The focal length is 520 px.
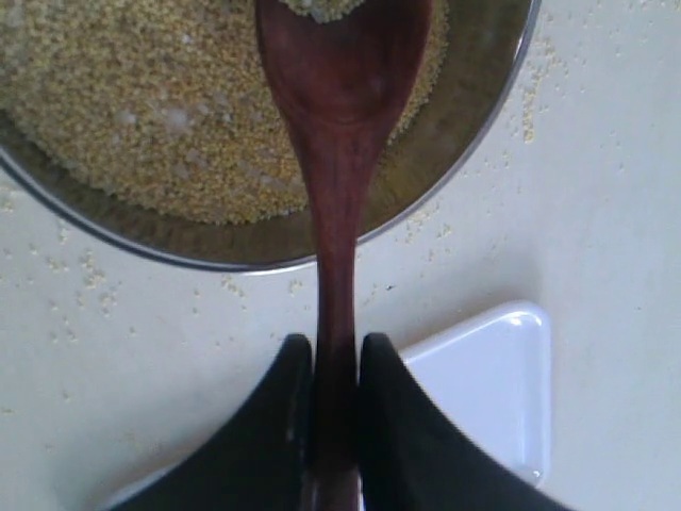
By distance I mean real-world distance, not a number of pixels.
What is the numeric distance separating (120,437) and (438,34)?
20.5 cm

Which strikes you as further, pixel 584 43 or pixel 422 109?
pixel 584 43

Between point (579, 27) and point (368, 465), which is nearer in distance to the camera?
point (368, 465)

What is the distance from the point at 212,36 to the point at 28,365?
145 millimetres

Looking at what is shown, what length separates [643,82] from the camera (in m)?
0.255

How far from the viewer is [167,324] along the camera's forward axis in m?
0.213

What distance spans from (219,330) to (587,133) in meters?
0.196

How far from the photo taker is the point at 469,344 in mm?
291

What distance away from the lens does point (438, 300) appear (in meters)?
0.267

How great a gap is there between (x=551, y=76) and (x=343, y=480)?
200 millimetres

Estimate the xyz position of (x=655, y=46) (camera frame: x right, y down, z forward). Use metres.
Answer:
(0.149, -0.088, 0.248)

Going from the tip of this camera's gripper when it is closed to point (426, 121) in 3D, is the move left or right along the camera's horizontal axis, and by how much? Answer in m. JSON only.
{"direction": "right", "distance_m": 0.028}

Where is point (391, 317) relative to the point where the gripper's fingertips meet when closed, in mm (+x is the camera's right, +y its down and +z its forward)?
(27, 10, 139)

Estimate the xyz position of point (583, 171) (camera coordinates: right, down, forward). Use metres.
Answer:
(0.124, -0.031, 0.267)

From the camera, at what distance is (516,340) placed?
30.5cm

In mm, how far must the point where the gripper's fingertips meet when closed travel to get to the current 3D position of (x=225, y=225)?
56

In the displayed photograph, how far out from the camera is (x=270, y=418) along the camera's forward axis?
8.1cm

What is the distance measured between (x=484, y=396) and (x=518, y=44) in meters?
0.232

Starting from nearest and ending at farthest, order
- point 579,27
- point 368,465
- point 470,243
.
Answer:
1. point 368,465
2. point 579,27
3. point 470,243

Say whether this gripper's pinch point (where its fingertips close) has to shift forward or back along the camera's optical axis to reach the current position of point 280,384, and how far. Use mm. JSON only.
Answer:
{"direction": "back", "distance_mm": 28}

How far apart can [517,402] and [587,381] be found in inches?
2.42

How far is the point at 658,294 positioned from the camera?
345 millimetres

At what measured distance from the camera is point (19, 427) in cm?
20.8

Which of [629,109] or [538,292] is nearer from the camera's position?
[629,109]

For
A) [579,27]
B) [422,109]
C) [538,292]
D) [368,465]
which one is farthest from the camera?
[538,292]

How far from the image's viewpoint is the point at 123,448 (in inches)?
9.13

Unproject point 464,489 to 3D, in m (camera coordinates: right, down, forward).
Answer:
(0.015, 0.030, 0.063)
